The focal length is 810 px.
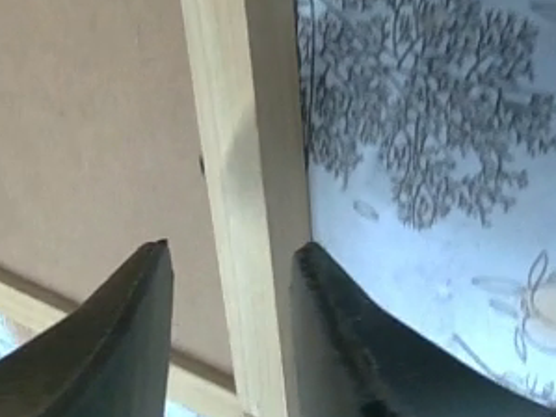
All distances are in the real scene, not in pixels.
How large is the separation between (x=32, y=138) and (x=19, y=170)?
0.048 feet

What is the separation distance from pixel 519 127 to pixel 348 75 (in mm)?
34

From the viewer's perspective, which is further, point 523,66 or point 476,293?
point 476,293

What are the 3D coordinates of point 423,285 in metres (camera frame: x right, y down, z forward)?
(0.030, 0.016, 0.170)

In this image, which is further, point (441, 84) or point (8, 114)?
point (8, 114)

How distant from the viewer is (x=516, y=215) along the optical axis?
14.8cm

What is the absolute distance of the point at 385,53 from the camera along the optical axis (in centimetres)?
14.7

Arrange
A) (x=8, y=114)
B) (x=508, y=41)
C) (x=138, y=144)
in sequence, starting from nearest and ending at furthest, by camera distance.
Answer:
(x=508, y=41)
(x=138, y=144)
(x=8, y=114)

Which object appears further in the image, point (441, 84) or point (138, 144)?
point (138, 144)

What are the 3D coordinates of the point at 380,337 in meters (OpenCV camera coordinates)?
(0.012, 0.015, 0.095)

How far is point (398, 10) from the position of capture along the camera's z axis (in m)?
0.14

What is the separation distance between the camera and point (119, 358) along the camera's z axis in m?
0.09

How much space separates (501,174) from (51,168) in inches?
4.64

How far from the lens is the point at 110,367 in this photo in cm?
8.6

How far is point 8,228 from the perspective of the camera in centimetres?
23.7

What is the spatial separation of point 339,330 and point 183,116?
88 mm

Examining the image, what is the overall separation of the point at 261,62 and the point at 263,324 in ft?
0.20

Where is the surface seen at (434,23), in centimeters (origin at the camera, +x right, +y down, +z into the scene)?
(2.7, -3.2, 13.8)

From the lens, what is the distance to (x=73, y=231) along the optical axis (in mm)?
218

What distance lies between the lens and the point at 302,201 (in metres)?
0.17

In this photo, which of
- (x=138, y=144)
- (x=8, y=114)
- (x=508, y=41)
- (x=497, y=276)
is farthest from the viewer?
(x=8, y=114)

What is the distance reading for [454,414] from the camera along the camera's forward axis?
0.07 meters

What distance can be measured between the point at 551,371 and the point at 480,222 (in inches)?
1.32
